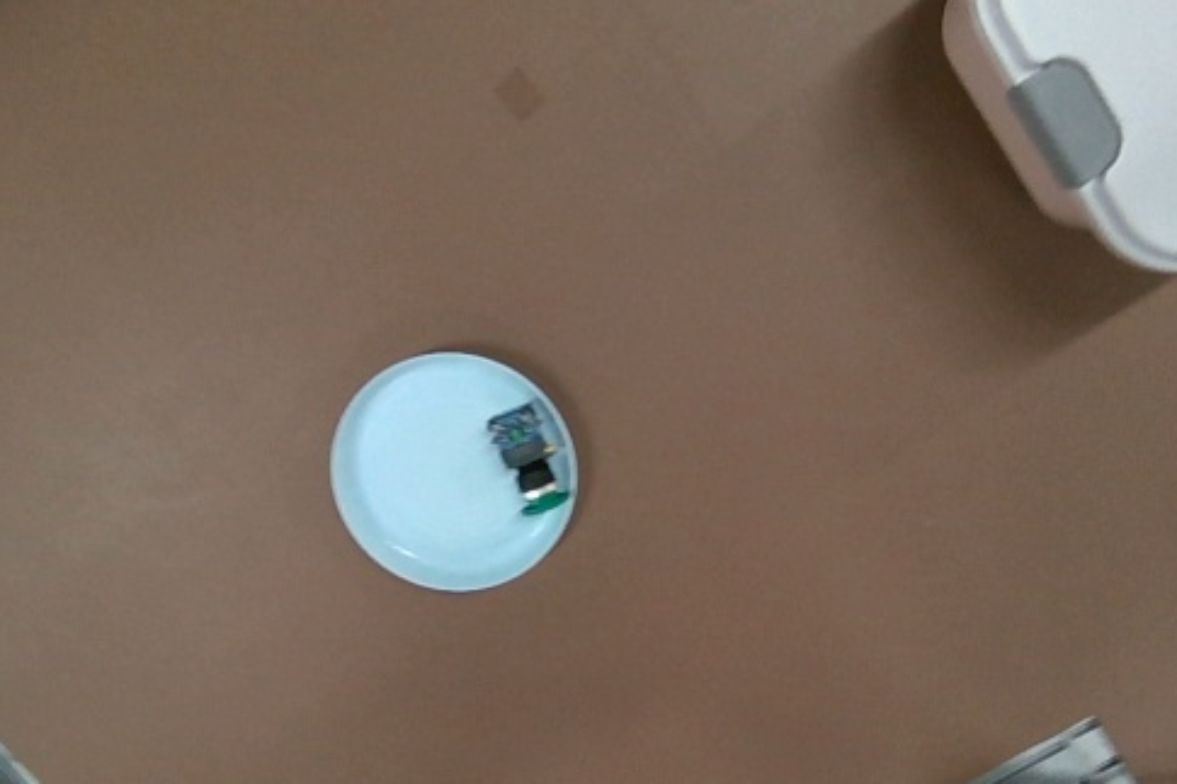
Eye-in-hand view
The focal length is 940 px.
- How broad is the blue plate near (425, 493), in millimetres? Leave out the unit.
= 186
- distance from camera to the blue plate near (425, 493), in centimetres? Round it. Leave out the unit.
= 73
